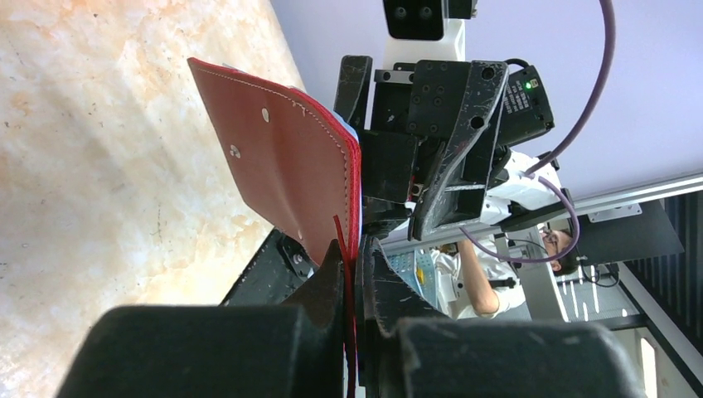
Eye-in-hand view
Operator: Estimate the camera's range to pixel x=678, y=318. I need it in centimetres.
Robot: 381.7cm
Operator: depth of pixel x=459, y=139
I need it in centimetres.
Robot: 20.5cm
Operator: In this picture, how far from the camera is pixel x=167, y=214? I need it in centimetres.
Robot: 30.7cm
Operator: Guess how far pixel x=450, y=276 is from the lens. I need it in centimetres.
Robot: 146.8cm
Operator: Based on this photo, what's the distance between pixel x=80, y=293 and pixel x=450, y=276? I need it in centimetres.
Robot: 138.8cm
